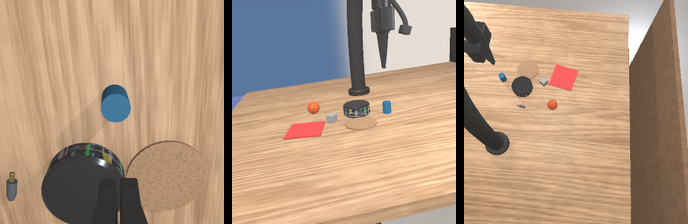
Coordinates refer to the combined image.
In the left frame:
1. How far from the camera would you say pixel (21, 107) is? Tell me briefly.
Roughly 0.236 m from the viewpoint.
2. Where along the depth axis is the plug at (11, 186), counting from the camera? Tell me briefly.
0.255 m.
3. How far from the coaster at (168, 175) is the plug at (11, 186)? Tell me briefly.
About 0.172 m apart.
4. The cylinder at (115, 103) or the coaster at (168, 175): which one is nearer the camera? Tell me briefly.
Should be the cylinder.
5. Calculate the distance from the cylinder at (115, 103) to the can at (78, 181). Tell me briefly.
~0.086 m
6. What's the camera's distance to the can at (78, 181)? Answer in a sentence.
Its depth is about 0.226 m.
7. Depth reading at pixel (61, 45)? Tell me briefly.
About 0.217 m.
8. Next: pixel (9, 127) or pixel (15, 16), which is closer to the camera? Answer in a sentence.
That's pixel (15, 16).
